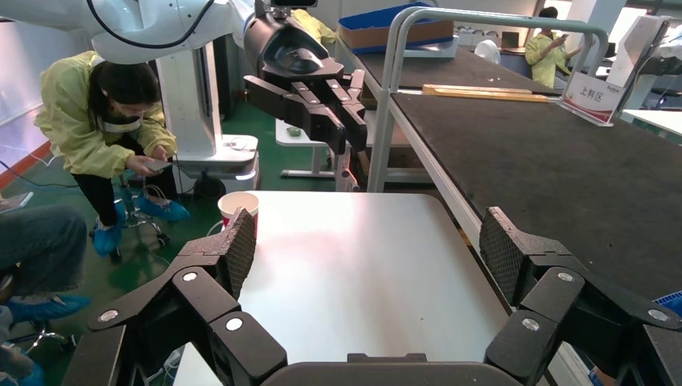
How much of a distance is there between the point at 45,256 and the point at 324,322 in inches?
46.57

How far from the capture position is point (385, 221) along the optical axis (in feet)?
3.059

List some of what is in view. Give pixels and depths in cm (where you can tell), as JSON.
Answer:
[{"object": "paper cup", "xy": [240, 205]}, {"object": "person", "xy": [112, 121], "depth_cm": 148.9}]

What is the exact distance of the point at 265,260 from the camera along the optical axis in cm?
78.0

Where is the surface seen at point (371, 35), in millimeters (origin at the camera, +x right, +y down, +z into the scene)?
(143, -806, 1748)

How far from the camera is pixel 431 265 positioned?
79.4 cm

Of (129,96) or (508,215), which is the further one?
(129,96)

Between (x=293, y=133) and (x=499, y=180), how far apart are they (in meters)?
1.035

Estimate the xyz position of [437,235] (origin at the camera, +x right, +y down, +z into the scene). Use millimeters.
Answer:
(238, 97, 892)

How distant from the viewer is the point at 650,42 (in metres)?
3.419

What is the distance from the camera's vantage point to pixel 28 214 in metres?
1.183

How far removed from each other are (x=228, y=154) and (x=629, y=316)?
8.171ft

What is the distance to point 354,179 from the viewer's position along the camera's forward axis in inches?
65.14

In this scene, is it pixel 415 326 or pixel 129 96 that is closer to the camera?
pixel 415 326

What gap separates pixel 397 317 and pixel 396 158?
32.28 inches

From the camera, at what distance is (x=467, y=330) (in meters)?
0.647

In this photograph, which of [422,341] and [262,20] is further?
[422,341]

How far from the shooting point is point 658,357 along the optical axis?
0.075m
